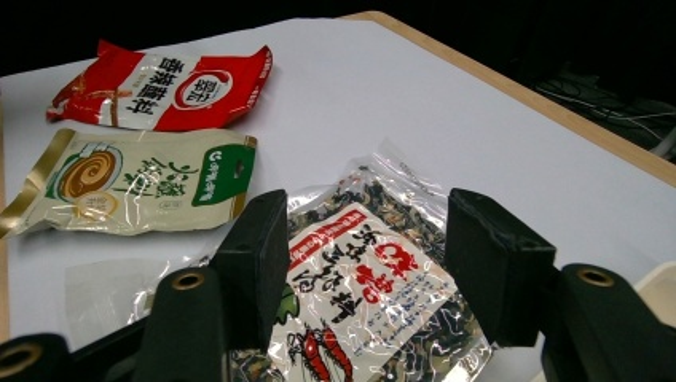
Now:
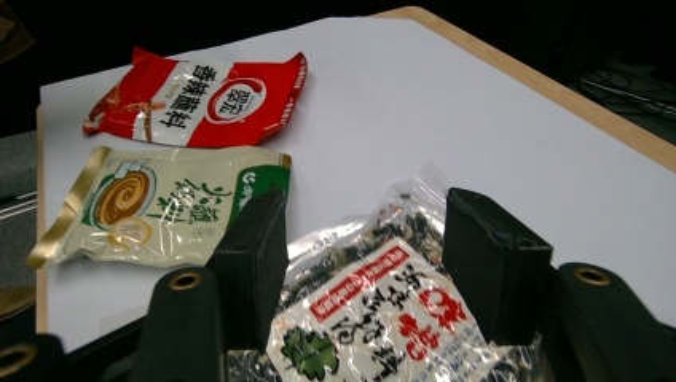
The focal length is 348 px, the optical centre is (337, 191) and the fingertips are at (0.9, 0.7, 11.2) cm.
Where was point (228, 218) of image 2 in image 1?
[195, 192]
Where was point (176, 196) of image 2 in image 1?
[142, 172]
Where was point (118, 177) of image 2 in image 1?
[83, 156]
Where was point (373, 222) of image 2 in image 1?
[333, 190]
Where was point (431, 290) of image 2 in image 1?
[385, 244]
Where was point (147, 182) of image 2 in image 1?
[113, 160]
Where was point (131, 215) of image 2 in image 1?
[97, 189]
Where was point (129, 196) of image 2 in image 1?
[95, 172]
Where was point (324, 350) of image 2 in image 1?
[286, 298]
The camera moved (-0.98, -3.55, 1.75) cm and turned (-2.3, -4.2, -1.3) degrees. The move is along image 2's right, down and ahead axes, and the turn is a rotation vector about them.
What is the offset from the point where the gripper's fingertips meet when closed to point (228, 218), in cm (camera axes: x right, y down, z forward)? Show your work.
In image 1: (195, 192)
Lens distortion: small
With the camera's turn undone = (195, 192) rotated by (2.3, 4.2, 1.3) degrees = (224, 175)
Disparity in y = 175 - 218 = -43 px
Pixels from centre = 175 - 191 = -16 px
Depth = (focal length * move down - pixels from centre * move ahead) / disparity = (348 * (-3.55) - (-16) * 1.75) / (-43) = (-1235.4 - (-28)) / (-43) = -1207.4 / (-43) = 28.1 cm
Right of the camera = (x - centre x) * depth / focal length = (228 - 337) * 28.1 / 348 = -8.8 cm
Down from the camera = (y - centre y) * depth / focal length = (218 - 191) * 28.1 / 348 = 2.2 cm
From the fingertips = (right, down, depth) - fingertips = (-8.8, 2.2, 28.1) - (0.9, 0.7, 11.2) = (-9.7, 1.5, 16.9) cm
Would the fingertips close on that exact spot? no
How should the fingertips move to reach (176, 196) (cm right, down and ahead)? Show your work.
In image 1: (142, 172)
Lens distortion: small
With the camera's turn undone = (142, 172) rotated by (2.3, 4.2, 1.3) degrees = (174, 155)
Disparity in y = 155 - 196 = -41 px
Pixels from centre = 155 - 191 = -36 px
Depth = (focal length * move down - pixels from centre * move ahead) / disparity = (348 * (-3.55) - (-36) * 1.75) / (-41) = (-1235.4 - (-63)) / (-41) = -1172.4 / (-41) = 28.6 cm
Right of the camera = (x - centre x) * depth / focal length = (176 - 337) * 28.6 / 348 = -13.2 cm
Down from the camera = (y - centre y) * depth / focal length = (196 - 191) * 28.6 / 348 = 0.4 cm
From the fingertips = (right, down, depth) - fingertips = (-13.2, 0.4, 28.6) - (0.9, 0.7, 11.2) = (-14.1, -0.3, 17.4) cm
Would the fingertips close on that exact spot? no
